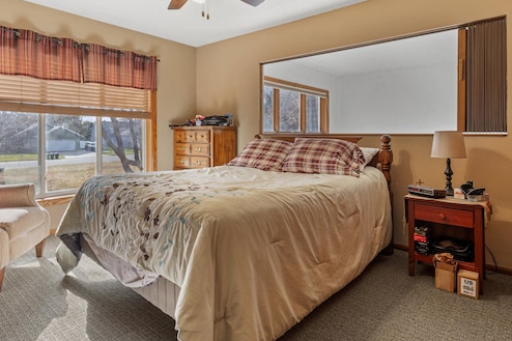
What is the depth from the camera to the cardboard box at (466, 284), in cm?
220.3
